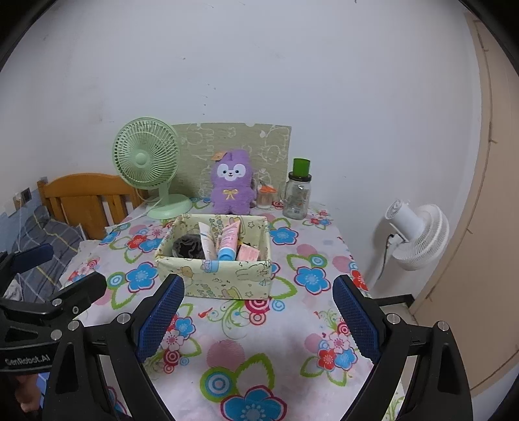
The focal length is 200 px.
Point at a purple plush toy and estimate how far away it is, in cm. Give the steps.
Pixel: (231, 188)
Endpoints: (211, 182), (252, 182)
Apparent size = 252 - 211 = 41 px
Actual size ≈ 13.2 cm
Depth = focal length * actual size / apparent size = 200 * 13.2 / 41 = 64.4 cm
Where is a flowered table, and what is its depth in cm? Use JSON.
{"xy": [259, 343], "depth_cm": 27.5}
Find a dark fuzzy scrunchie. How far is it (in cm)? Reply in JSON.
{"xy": [188, 246], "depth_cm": 34.6}
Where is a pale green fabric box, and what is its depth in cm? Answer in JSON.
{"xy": [220, 275], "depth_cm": 30.6}
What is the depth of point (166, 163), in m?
0.491
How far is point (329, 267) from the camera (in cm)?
43.9
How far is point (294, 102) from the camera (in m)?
0.581
